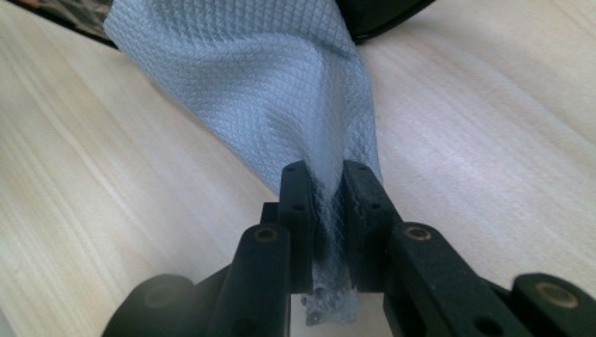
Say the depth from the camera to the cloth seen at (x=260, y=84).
4.0 in
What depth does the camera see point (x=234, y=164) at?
5.1 in
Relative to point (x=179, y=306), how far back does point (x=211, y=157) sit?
3.1 in
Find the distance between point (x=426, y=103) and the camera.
4.5 in
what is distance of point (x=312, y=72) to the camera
3.6 in
